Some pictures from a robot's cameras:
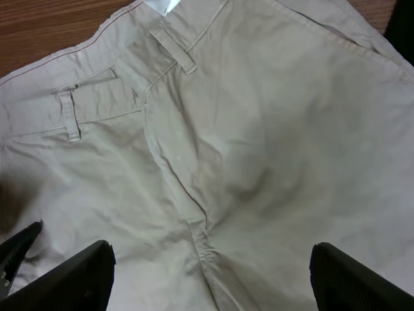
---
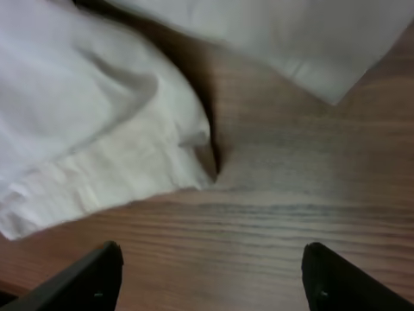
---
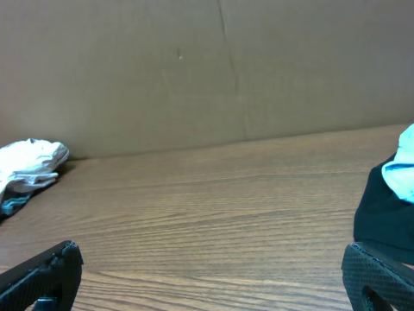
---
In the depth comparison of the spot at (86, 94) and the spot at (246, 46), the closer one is the spot at (246, 46).
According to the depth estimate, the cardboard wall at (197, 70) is 22.9 inches from the camera.
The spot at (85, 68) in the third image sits 25.2 inches from the camera.
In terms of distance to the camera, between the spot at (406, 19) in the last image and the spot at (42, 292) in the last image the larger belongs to the spot at (406, 19) in the last image.
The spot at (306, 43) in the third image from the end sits 10.2 inches from the camera.
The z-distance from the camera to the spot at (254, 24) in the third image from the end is 10.5 inches.
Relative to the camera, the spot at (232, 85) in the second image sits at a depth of 6.4 inches.
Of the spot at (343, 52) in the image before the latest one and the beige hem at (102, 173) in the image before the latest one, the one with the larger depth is the beige hem at (102, 173) in the image before the latest one.
